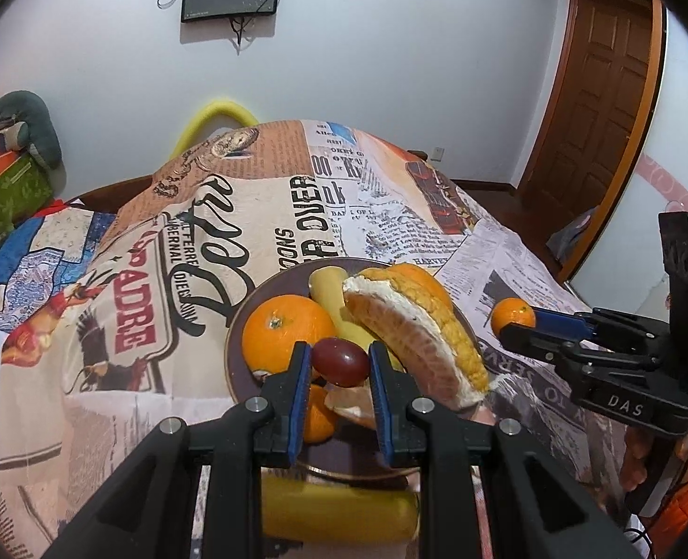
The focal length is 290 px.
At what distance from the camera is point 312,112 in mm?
1232

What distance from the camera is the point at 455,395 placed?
0.164 metres

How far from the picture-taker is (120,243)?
0.332m

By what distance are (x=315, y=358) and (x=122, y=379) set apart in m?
0.157

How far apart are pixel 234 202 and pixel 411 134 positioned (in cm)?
145.1

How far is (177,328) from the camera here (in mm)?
202

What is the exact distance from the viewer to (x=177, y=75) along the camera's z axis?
33.92 inches

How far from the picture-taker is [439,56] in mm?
1156

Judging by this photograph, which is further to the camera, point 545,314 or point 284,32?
point 284,32

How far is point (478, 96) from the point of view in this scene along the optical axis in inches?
54.95

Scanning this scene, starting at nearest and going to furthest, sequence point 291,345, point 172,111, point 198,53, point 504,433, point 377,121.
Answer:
point 504,433 < point 291,345 < point 198,53 < point 172,111 < point 377,121

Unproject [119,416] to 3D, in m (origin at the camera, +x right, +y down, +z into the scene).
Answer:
(-0.150, 0.093, 0.133)

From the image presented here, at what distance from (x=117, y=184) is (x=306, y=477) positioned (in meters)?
0.862

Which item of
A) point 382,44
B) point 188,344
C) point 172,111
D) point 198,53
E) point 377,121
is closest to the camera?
point 188,344

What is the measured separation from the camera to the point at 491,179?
1957mm

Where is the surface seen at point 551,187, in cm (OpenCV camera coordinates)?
(152.8, -67.3, 163.7)

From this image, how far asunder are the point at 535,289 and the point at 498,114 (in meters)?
1.845

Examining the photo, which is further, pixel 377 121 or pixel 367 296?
pixel 377 121

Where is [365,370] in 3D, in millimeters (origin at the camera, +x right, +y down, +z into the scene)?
(9, 37, 113)

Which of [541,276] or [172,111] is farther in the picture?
[172,111]

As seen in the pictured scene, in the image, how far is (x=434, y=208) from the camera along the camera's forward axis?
0.423 m

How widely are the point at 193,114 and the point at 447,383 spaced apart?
1.400 m

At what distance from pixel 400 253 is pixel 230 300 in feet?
0.626
